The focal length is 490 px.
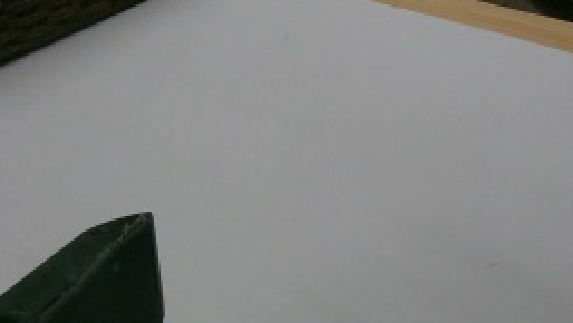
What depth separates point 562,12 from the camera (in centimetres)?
166.7

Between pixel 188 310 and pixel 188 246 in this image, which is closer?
pixel 188 310

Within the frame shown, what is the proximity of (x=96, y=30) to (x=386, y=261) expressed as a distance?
1.161 feet

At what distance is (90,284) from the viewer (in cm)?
7.1

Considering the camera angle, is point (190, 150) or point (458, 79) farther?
point (458, 79)

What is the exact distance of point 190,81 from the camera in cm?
37.8

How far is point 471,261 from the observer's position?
0.731 feet

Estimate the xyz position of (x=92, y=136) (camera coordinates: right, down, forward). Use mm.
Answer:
(-126, -15, 335)

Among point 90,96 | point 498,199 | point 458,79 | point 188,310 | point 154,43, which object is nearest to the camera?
point 188,310

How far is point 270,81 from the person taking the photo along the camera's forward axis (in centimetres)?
36.5

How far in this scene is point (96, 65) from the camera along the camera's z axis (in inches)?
16.09

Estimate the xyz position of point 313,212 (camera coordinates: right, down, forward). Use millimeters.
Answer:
(15, 28, 260)

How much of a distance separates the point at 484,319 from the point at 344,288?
0.210 feet

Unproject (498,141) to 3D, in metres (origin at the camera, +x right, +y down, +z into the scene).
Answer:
(0.130, -0.013, 0.287)

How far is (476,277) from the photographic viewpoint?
216 mm

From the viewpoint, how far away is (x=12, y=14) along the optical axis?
41.1 centimetres

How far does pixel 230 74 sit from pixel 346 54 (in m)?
0.09

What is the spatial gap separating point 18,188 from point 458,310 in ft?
0.84

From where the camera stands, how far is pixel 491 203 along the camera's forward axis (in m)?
0.25

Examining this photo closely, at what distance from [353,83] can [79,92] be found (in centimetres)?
20.2

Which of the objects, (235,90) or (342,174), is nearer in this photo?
(342,174)

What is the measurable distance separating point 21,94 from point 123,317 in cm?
35.8

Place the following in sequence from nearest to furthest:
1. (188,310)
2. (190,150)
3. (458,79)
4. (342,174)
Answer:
(188,310), (342,174), (190,150), (458,79)
